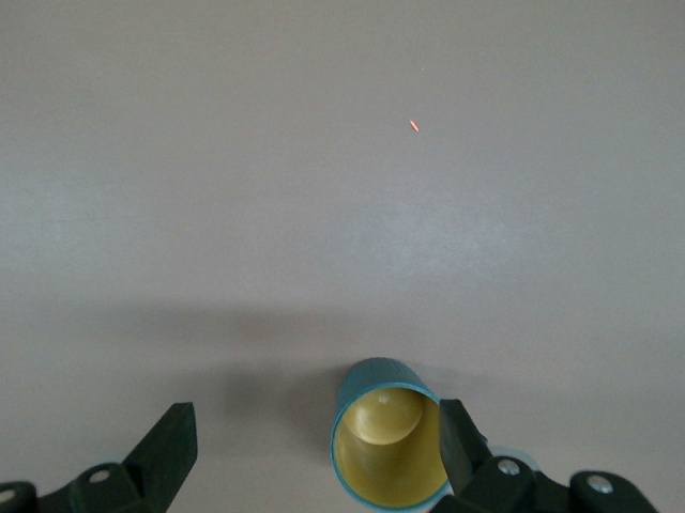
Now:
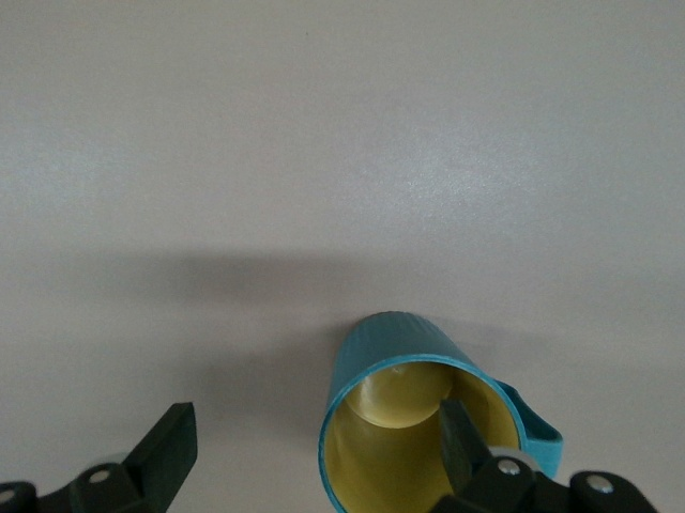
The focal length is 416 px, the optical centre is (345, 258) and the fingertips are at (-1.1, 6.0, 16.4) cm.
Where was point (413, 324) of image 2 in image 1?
[393, 364]
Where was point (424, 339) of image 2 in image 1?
[402, 373]
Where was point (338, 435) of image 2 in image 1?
[343, 445]
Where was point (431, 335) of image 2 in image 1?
[407, 372]
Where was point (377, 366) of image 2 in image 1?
[369, 389]
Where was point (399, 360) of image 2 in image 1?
[385, 386]
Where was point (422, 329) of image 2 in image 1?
[399, 368]
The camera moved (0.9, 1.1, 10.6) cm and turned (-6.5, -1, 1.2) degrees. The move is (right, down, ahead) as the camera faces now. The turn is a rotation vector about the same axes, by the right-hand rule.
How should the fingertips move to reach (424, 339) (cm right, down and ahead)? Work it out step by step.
In image 1: (402, 373)
Lens distortion: small, but the shift is too small to rely on once the turn is undone
Depth by eye ~ 18.8 cm
Right of the camera = (x - centre x) * depth / focal length = (424 - 345) * 18.8 / 416 = 3.6 cm
Down from the camera = (y - centre y) * depth / focal length = (339 - 258) * 18.8 / 416 = 3.7 cm
From the fingertips = (right, down, depth) - fingertips = (3.6, 3.7, 18.8) - (-1.1, 6.0, 16.4) = (4.7, -2.3, 2.4) cm
Would closing now pinch that exact spot? no
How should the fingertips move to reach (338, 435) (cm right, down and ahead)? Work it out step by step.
In image 1: (343, 445)
Lens distortion: small
Without the rotation = (343, 445) rotated by (6.5, 1, -1.2) degrees = (353, 391)
Shift in y = 391 - 435 = -44 px
Pixels from centre = 391 - 258 = 133 px
Depth = (focal length * move down - pixels from centre * move ahead) / shift = (416 * 1.1 - 133 * 10.6) / (-44) = (457.6 - 1409.8) / (-44) = -952.2 / (-44) = 21.6 cm
Right of the camera = (x - centre x) * depth / focal length = (338 - 345) * 21.6 / 416 = -0.4 cm
Down from the camera = (y - centre y) * depth / focal length = (435 - 258) * 21.6 / 416 = 9.2 cm
From the fingertips = (right, down, depth) - fingertips = (-0.4, 9.2, 21.6) - (-1.1, 6.0, 16.4) = (0.7, 3.2, 5.2) cm
Would closing now pinch that exact spot? no
